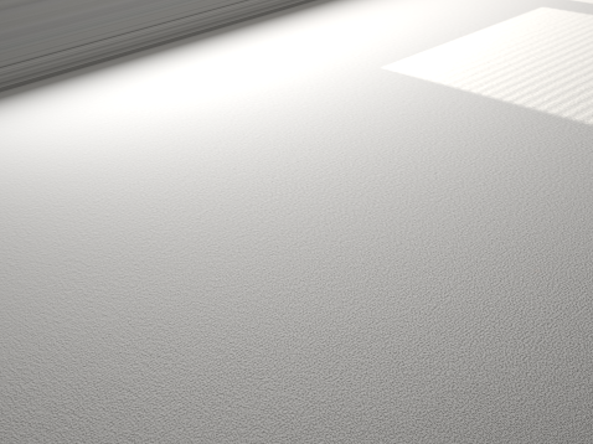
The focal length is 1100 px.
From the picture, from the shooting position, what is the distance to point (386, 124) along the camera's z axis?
3475mm

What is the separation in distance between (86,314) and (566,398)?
987mm

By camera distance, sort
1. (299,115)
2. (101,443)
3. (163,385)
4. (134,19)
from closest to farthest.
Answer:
1. (101,443)
2. (163,385)
3. (299,115)
4. (134,19)

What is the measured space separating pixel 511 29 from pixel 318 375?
2875 millimetres

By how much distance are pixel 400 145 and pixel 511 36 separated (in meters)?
1.43

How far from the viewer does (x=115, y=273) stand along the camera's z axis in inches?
99.7

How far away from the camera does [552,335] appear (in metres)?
2.18

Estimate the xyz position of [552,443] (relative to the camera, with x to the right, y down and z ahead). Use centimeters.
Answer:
(41, 35, 186)

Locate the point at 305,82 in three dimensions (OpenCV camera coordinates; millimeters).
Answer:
(35, -510, 3998)

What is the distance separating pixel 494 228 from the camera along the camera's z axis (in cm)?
267

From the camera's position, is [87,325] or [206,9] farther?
[206,9]

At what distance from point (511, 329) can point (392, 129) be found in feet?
4.31

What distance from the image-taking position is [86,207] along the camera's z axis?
9.62 ft

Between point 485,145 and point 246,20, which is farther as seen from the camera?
point 246,20

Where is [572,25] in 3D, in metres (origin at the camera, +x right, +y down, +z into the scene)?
(1.14, -0.82, 4.60)

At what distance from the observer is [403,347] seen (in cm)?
216

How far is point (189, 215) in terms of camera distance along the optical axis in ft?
9.34

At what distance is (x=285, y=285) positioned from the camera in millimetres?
2434

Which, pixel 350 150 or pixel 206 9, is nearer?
pixel 350 150

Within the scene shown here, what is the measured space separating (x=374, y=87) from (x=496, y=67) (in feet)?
1.61

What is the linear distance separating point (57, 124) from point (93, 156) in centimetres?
41

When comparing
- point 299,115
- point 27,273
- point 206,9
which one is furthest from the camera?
point 206,9

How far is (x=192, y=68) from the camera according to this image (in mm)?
4290
